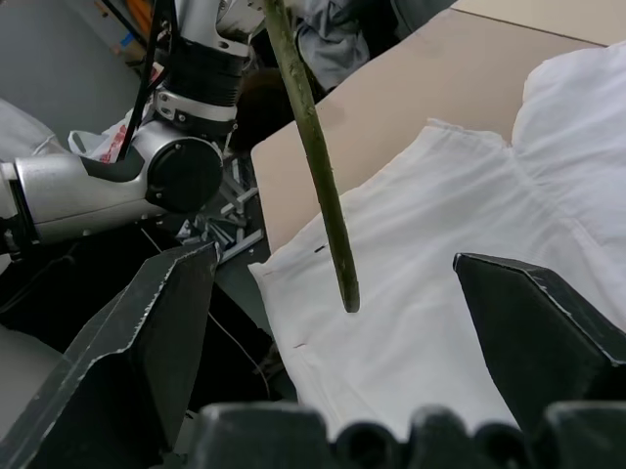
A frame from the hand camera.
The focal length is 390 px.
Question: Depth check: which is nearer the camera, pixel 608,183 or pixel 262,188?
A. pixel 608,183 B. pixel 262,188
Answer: A

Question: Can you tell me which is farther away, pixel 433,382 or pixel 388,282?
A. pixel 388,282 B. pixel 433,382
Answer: A

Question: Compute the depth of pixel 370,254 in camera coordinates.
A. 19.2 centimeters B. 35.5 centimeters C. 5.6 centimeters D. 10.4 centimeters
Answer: B

